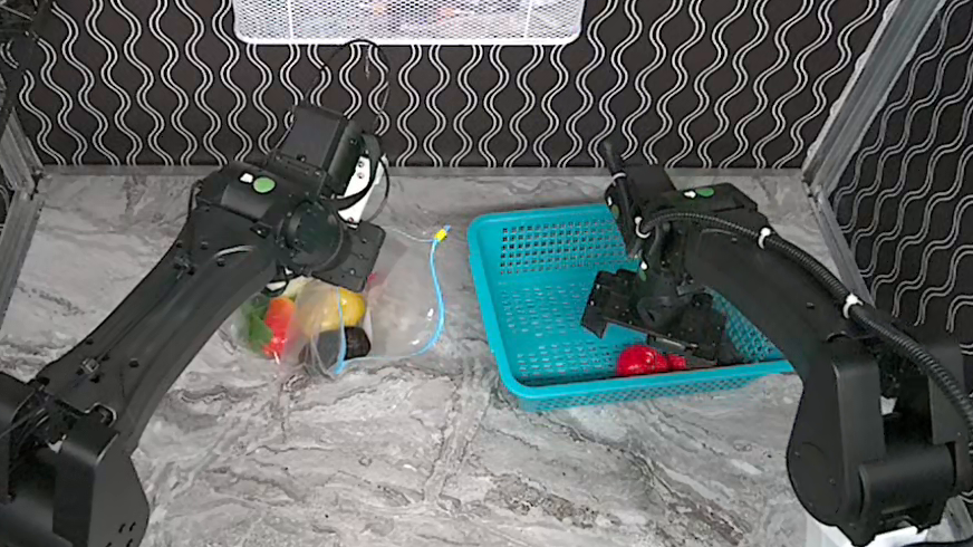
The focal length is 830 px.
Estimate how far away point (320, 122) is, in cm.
66.7
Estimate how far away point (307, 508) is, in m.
0.913
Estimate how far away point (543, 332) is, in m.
1.057
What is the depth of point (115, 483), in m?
0.484
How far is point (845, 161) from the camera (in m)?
1.209
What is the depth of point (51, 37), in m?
1.092
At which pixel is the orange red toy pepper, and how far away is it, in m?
(281, 325), 0.984 m
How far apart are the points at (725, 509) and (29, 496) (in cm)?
73.3
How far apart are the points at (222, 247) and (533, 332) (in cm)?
58.4
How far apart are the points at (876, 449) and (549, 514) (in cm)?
42.9
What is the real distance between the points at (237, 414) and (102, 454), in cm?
53.0
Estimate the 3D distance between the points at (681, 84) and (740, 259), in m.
0.585
